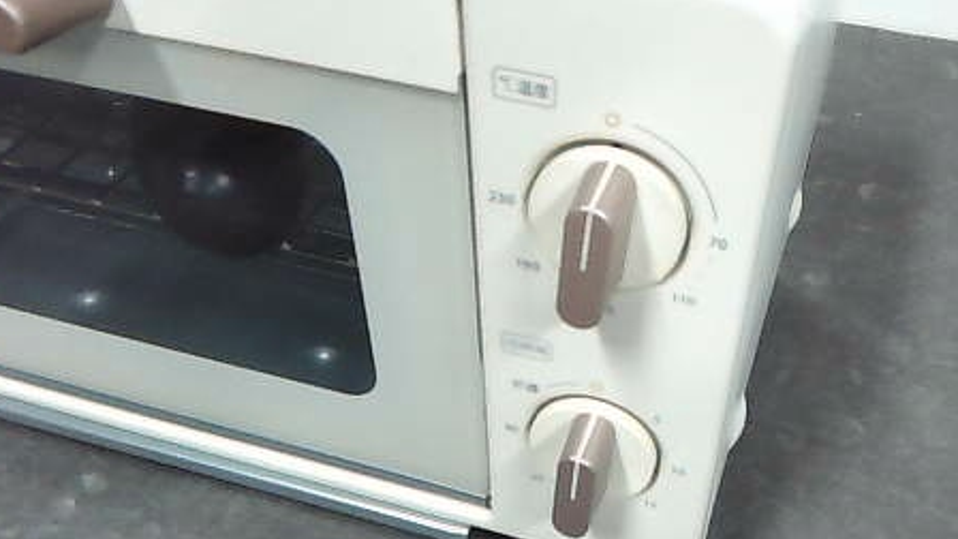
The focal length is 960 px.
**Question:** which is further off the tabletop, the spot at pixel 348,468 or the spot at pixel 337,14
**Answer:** The spot at pixel 337,14.

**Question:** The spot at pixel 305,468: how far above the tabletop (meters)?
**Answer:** 0.030 m.

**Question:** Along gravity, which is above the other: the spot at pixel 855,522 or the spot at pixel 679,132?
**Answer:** The spot at pixel 679,132.

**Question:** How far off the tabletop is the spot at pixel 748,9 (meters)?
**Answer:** 0.202 m.

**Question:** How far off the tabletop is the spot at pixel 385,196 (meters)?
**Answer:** 0.144 m.

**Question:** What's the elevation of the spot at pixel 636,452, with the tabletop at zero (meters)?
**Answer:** 0.083 m.

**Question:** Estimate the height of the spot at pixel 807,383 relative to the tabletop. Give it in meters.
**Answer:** 0.000 m.

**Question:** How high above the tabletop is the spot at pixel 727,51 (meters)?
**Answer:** 0.194 m.

